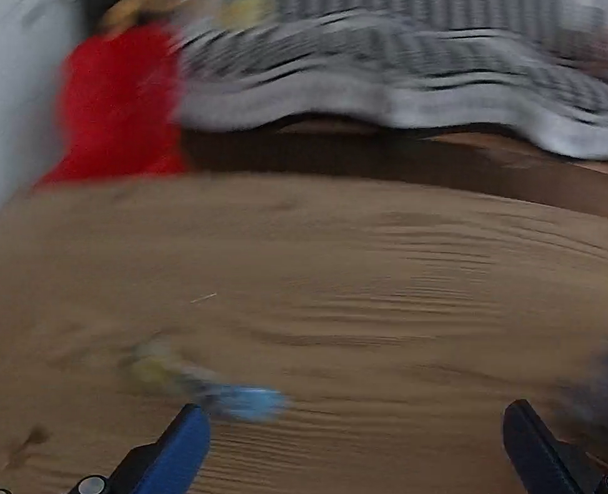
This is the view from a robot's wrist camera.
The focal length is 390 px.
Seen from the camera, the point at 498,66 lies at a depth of 75 cm.
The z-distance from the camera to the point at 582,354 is 20 cm.
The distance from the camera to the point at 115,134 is 80 cm.
